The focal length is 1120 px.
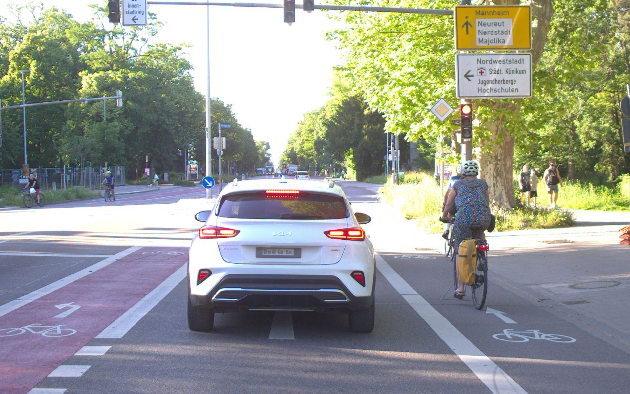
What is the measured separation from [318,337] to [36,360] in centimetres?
275

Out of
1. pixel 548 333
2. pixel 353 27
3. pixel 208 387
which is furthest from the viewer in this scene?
pixel 353 27

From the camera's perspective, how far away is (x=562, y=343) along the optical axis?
1069 centimetres

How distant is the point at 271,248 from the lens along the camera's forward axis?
1024cm

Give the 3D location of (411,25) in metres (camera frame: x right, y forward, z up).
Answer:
(2.66, 30.21, 4.47)

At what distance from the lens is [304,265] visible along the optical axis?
405 inches

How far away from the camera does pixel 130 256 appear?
806 inches

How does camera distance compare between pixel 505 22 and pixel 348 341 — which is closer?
pixel 348 341

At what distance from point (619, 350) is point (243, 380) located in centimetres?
384

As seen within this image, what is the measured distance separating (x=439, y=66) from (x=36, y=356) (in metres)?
23.3

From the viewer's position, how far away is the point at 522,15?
26394 millimetres

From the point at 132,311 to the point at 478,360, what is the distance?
4.47 metres

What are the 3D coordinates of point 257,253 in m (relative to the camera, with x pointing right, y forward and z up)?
(-0.51, 10.32, -0.55)

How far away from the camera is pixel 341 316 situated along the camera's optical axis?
10852 millimetres

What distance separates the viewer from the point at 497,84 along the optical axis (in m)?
26.4

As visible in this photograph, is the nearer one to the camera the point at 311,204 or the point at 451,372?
the point at 451,372

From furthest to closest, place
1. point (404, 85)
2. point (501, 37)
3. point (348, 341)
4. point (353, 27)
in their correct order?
point (353, 27) → point (404, 85) → point (501, 37) → point (348, 341)

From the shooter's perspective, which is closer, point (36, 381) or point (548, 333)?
point (36, 381)

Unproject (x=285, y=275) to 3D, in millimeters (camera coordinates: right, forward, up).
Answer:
(-247, 10216, -742)

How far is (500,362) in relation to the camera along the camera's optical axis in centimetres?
951

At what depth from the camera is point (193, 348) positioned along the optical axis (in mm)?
10040

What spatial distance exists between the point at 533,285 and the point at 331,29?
15825 mm

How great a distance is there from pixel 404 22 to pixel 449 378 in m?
23.7
